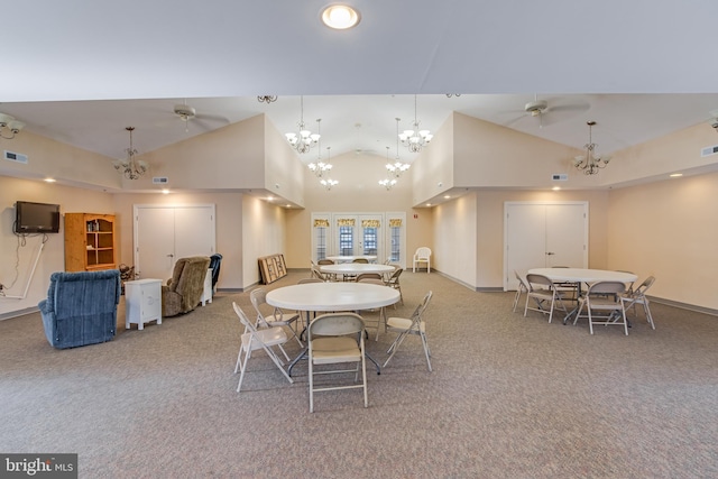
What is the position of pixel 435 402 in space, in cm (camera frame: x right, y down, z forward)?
(65, 138, 273)

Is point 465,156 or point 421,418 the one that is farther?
point 465,156

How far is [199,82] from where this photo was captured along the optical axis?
2.55 meters

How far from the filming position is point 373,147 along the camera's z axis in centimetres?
1130

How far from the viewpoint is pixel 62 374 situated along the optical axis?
332 centimetres

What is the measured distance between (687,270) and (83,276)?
992 centimetres

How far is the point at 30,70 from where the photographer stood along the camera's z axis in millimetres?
2266

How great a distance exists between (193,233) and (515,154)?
773cm

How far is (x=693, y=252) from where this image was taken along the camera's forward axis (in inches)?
233

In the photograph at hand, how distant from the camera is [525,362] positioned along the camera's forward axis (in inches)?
141

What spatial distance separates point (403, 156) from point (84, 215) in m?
9.17

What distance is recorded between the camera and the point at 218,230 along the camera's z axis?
7.81 m

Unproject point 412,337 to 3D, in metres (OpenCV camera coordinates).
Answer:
(0.73, 1.33, 4.38)

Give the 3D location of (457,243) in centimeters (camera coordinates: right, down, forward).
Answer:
(284, 13, 930)

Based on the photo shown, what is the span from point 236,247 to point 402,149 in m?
6.26

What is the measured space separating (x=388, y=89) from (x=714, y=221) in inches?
263

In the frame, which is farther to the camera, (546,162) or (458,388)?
(546,162)

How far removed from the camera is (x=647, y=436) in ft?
7.45

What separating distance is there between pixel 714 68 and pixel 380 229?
10.3m

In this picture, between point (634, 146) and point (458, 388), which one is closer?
point (458, 388)

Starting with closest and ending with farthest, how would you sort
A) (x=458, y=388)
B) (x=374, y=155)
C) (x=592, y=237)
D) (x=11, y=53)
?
(x=11, y=53)
(x=458, y=388)
(x=592, y=237)
(x=374, y=155)

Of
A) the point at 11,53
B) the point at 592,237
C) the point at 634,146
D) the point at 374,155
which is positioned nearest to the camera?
the point at 11,53

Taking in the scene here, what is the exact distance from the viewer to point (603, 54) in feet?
7.09
